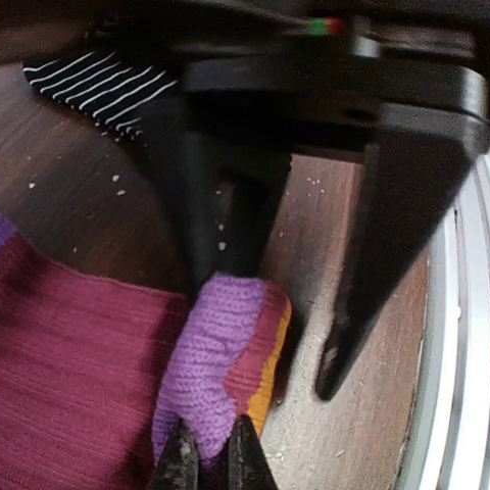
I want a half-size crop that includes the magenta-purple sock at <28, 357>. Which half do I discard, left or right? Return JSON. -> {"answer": "right"}
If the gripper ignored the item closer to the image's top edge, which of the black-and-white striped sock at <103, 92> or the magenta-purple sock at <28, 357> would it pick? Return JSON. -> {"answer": "the magenta-purple sock"}
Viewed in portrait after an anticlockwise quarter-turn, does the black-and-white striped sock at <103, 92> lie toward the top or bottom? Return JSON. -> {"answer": "bottom"}
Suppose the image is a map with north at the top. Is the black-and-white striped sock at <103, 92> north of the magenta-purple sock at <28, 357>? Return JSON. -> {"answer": "yes"}
